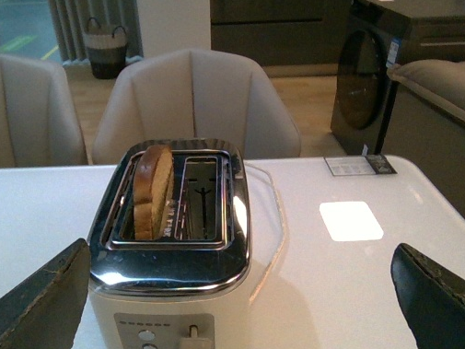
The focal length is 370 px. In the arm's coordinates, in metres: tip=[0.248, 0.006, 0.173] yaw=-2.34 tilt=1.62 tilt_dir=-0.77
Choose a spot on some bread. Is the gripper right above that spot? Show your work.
Bread: pixel (153, 191)
Going straight down, the gripper lands: below the image
Error right in the image ~ -0.066 m
Error up in the image ~ 0.221 m
Image right, in the arm's axes = (cos(yaw), sin(yaw)) = (cos(-2.34), sin(-2.34)) = (-0.696, -0.718)
Image up, in the arm's axes = (-sin(yaw), cos(yaw)) = (0.718, -0.696)
Move = error right * image right + error up * image up = -0.066 * (-0.696, -0.718) + 0.221 * (0.718, -0.696) = (0.205, -0.106) m
New position = tip + move = (0.248, 0.006) + (0.205, -0.106) = (0.453, -0.100) m
Distance to move = sqrt(0.205**2 + (-0.106)**2) = 0.231 m
Lined up (within 0.02 m)? 0.231 >= 0.02, so no
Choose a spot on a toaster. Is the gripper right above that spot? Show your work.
Toaster: pixel (168, 315)
Going straight down, the gripper lands: below the image
Error right in the image ~ -0.047 m
Error up in the image ~ 0.129 m
Image right, in the arm's axes = (cos(yaw), sin(yaw)) = (cos(-2.34), sin(-2.34)) = (-0.696, -0.718)
Image up, in the arm's axes = (-sin(yaw), cos(yaw)) = (0.718, -0.696)
Move = error right * image right + error up * image up = -0.047 * (-0.696, -0.718) + 0.129 * (0.718, -0.696) = (0.125, -0.056) m
New position = tip + move = (0.248, 0.006) + (0.125, -0.056) = (0.373, -0.050) m
Distance to move = sqrt(0.125**2 + (-0.056)**2) = 0.137 m
Lined up (within 0.02 m)? 0.137 >= 0.02, so no
